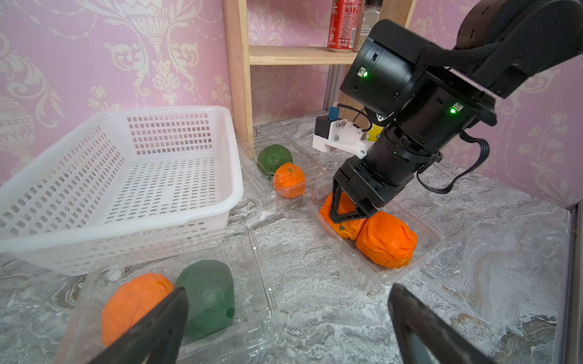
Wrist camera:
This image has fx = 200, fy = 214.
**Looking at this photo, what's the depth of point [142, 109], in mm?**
It's 445 mm away.

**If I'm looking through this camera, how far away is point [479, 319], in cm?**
Its depth is about 25.0 cm.

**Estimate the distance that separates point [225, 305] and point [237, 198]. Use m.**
About 0.104 m apart.

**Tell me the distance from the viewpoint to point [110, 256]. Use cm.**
24.4 cm, roughly.

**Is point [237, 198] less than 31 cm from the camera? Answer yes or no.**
Yes

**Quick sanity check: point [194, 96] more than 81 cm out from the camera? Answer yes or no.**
No

